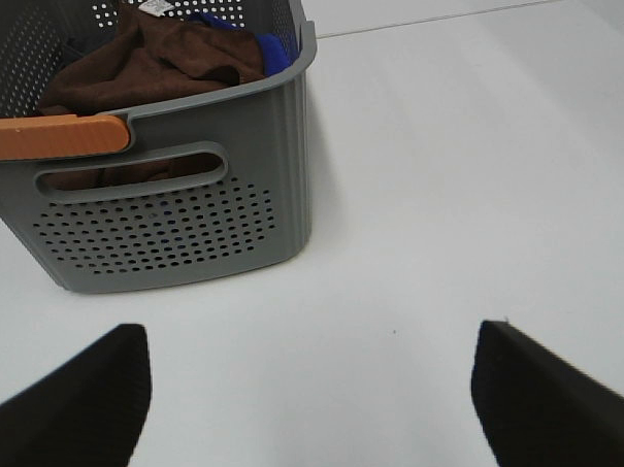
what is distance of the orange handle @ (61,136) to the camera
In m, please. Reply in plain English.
0.290 meters, roughly.
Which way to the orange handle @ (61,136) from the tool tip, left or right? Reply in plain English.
Left, as far as I can tell.
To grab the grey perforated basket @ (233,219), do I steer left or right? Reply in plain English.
left
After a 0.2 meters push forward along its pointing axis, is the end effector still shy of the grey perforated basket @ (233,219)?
yes
